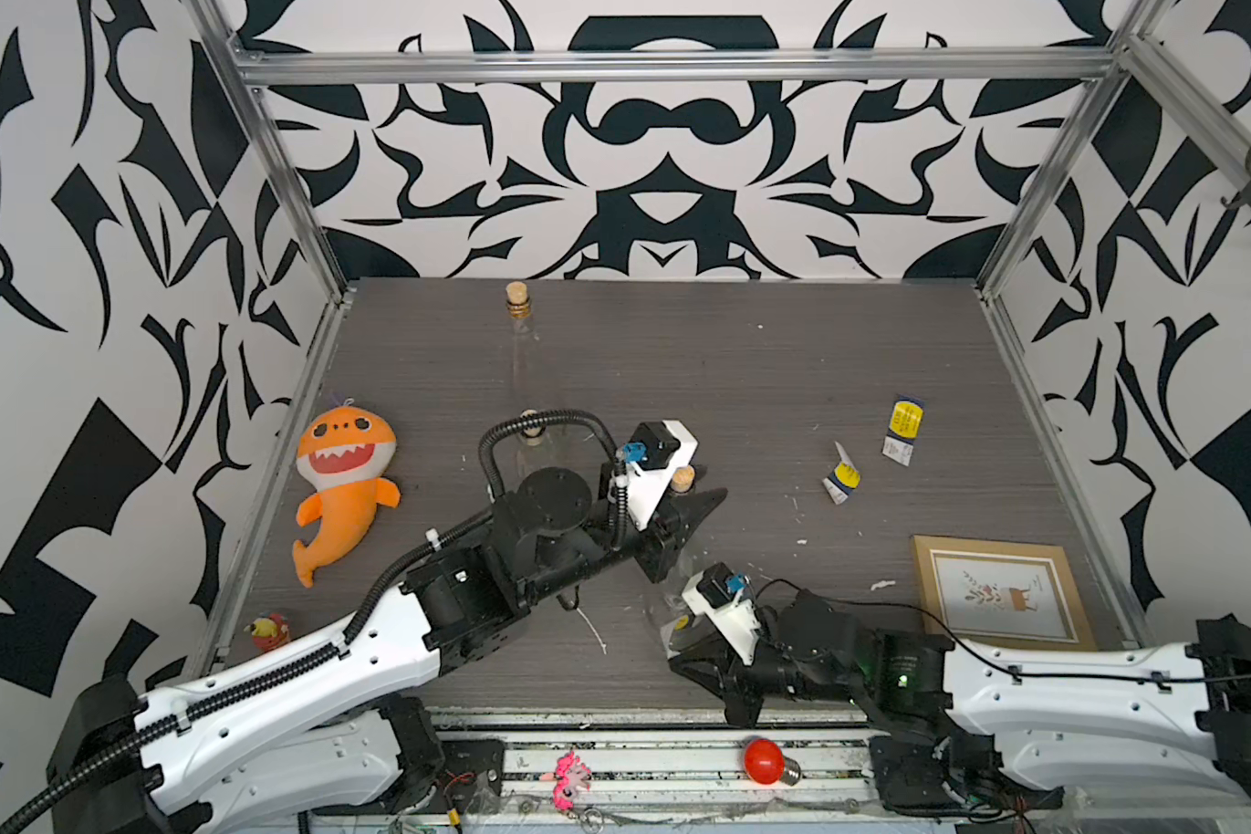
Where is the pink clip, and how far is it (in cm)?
(572, 777), 75.1 cm
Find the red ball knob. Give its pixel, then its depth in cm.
(765, 762), 73.7 cm
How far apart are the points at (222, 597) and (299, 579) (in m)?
0.135
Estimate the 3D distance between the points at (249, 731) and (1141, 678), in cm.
60.0
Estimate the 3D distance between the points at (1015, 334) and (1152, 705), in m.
0.858
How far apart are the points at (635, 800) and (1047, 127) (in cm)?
106.1
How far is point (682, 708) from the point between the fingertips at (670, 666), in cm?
9.7
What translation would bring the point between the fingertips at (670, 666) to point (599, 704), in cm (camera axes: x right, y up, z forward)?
-7.9, -7.4, 6.5
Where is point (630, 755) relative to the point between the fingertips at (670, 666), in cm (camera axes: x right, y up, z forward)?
-4.2, -11.5, 3.5
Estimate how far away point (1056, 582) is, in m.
0.882
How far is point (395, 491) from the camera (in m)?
0.937
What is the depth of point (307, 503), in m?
0.909
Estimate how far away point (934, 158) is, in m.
1.087
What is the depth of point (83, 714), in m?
0.425
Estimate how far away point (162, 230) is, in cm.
82.5
